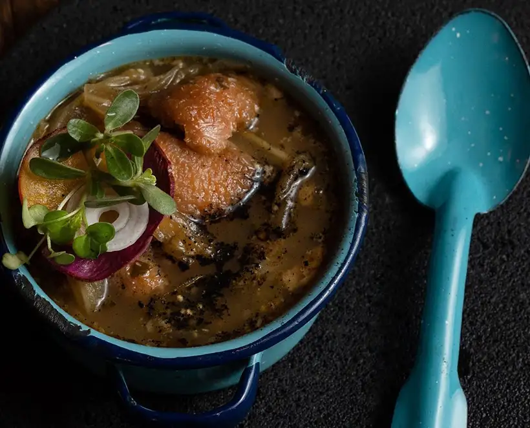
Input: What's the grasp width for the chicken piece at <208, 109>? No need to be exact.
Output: 0.03 metres
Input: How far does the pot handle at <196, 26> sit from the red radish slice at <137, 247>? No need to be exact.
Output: 0.09 metres
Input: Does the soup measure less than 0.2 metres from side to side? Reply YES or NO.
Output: YES
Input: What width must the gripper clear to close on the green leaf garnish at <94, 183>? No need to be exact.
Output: 0.04 metres
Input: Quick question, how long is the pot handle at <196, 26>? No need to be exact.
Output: 0.05 metres
